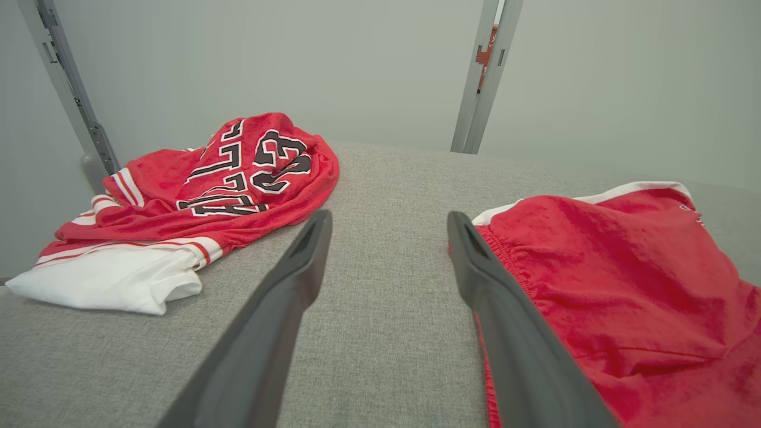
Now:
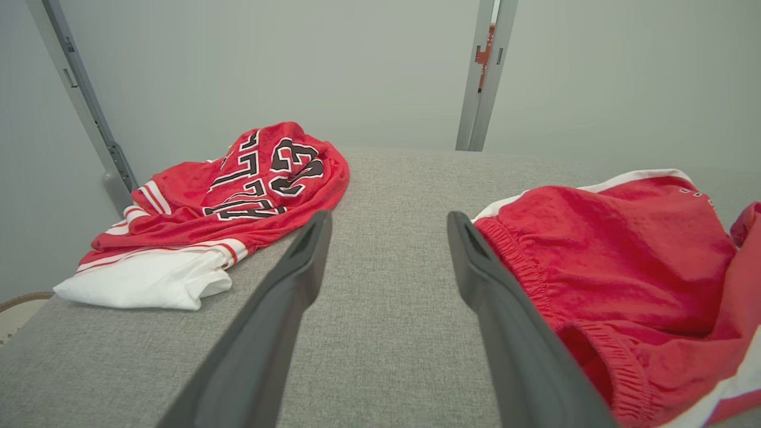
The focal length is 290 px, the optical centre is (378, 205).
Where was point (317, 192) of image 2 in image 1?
[303, 190]
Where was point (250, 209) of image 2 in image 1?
[228, 205]
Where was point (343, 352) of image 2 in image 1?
[319, 369]
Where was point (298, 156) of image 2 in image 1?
[285, 149]
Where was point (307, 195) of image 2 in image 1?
[292, 192]
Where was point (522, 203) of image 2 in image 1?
[516, 213]
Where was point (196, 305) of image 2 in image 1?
[161, 310]
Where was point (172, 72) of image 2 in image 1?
[160, 52]
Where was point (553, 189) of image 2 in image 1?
[549, 199]
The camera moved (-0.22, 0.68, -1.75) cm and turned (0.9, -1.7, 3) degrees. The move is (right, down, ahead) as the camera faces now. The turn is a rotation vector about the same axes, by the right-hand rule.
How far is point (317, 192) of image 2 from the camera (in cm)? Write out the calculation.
In image 1: (303, 190)
Lens distortion: small
Corrected for the turn = (303, 190) rotated by (-0.9, 1.7, -3) degrees = (312, 198)
Disparity in y = 198 - 192 = 6 px, too small to triangulate
Depth by eye ≈ 30.3 cm
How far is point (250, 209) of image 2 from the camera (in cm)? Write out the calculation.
In image 1: (228, 205)
Lens distortion: small
Corrected for the turn = (228, 205) rotated by (-0.9, 1.7, -3) degrees = (239, 217)
Disparity in x = 239 - 250 = -11 px
Pixels from centre = 239 - 378 = -139 px
Depth = (focal length · move right - pixels from centre · move ahead) / disparity = (290 · (-0.22) - (-139) · (-1.75)) / (-11) = (-63.8 - 243.25) / (-11) = -307.05 / (-11) = 27.9 cm
